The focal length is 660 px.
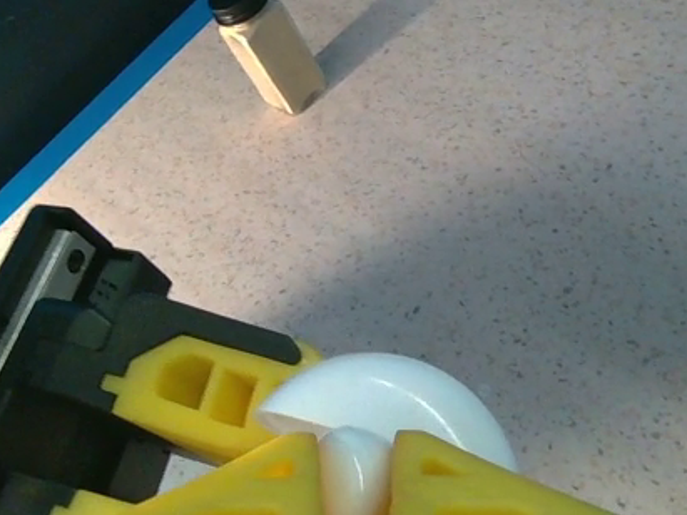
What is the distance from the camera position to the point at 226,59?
597 mm

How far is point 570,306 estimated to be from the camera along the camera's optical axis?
0.350 metres

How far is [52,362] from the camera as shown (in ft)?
0.444

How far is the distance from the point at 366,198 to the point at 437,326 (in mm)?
113

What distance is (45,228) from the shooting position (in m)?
0.156

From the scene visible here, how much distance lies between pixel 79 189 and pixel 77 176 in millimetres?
19

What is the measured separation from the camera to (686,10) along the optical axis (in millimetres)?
419

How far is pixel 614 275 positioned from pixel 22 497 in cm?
30.6

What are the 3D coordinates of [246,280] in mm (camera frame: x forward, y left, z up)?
(449, 66, -15)

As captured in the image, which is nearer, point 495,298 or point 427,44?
point 495,298

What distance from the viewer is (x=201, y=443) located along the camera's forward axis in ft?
0.429

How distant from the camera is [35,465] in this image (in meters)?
0.140

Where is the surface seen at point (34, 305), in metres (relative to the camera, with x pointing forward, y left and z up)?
(0.142, 0.067, -0.010)

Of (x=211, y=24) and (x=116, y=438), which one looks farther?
(x=211, y=24)

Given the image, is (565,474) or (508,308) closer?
(565,474)

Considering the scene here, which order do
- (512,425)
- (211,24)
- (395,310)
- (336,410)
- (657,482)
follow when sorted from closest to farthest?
(336,410), (657,482), (512,425), (395,310), (211,24)

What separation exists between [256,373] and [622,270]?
27.1cm

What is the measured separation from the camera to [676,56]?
0.404 meters

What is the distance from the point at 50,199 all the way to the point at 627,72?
487 mm

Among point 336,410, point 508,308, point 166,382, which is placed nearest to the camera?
point 336,410

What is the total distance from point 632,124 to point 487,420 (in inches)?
13.34

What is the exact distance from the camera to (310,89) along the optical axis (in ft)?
1.672

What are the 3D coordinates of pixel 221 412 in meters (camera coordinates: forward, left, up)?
(0.134, 0.025, -0.031)
